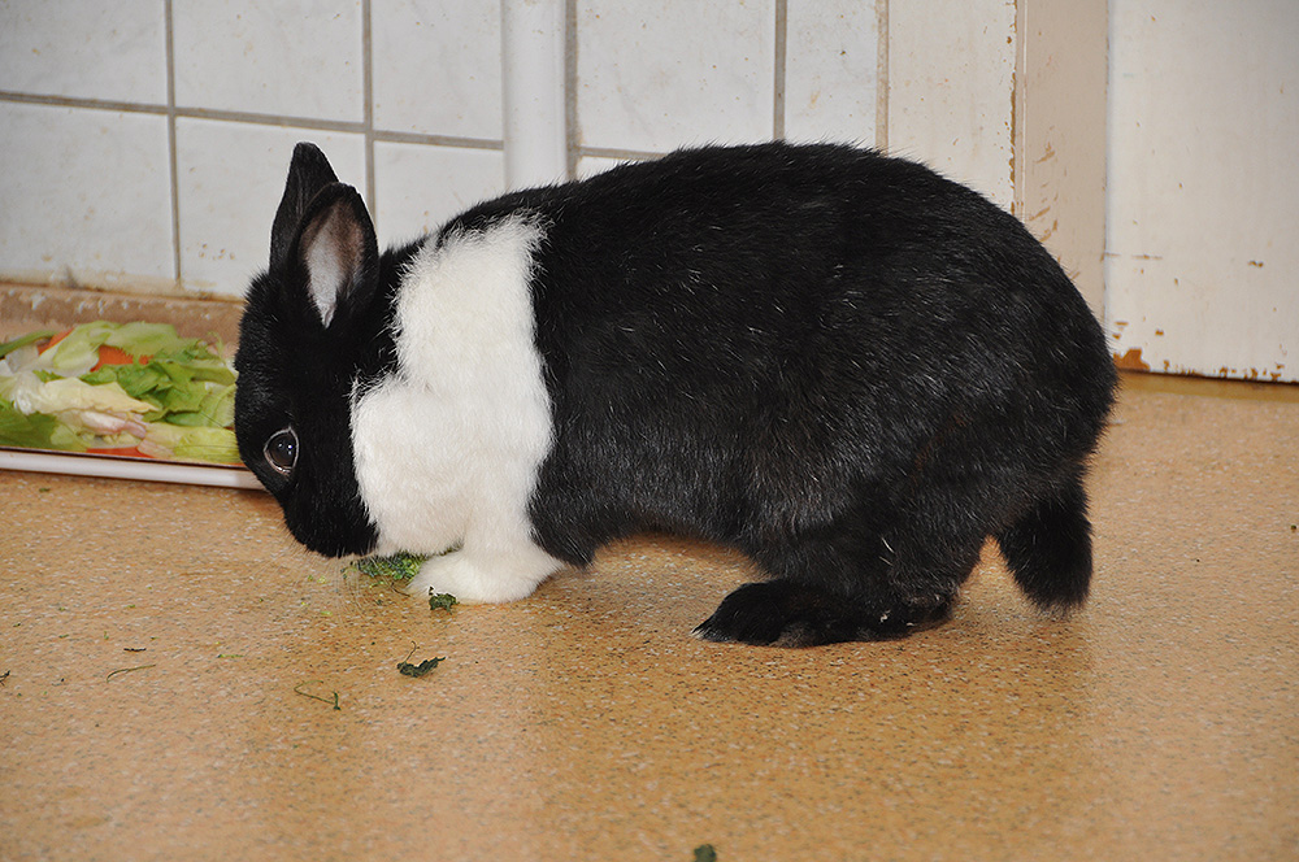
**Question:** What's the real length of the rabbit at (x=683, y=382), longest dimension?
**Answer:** approximately 33.0cm

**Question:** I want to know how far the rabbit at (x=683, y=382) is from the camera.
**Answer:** approximately 74.8cm

